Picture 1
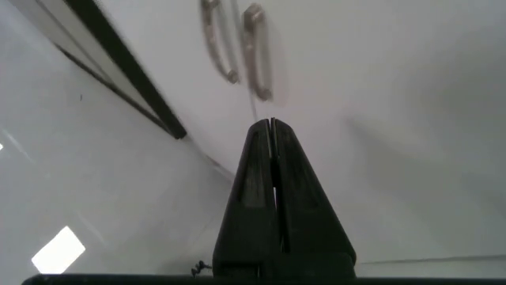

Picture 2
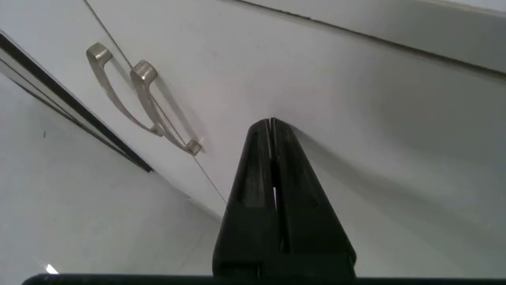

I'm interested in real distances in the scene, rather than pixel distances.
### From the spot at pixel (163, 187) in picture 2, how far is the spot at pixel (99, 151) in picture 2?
Around 364 millimetres

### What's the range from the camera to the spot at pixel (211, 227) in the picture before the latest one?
Around 875 millimetres

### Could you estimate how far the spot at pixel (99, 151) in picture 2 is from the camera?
Around 1082 millimetres

